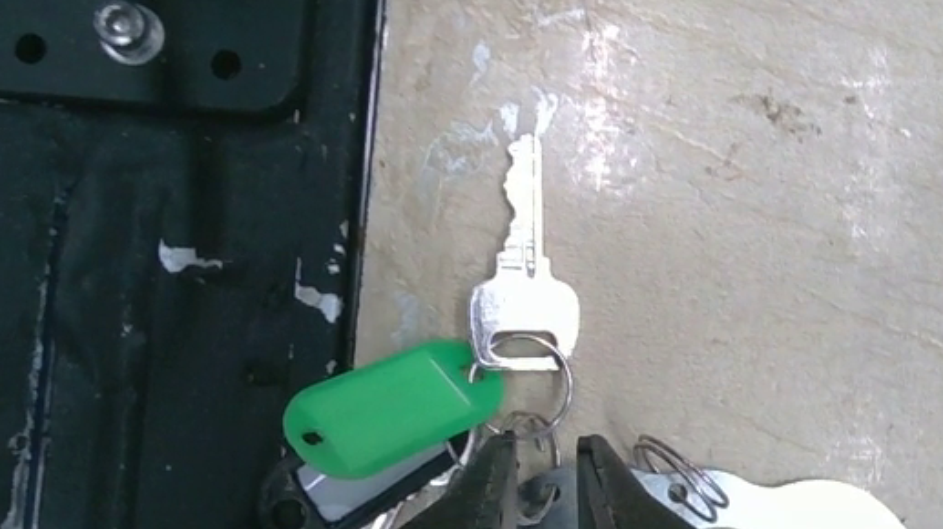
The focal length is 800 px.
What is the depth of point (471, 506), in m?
0.104
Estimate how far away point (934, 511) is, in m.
0.178
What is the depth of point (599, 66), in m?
0.182
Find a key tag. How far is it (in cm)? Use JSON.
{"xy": [405, 402], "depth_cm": 15.6}
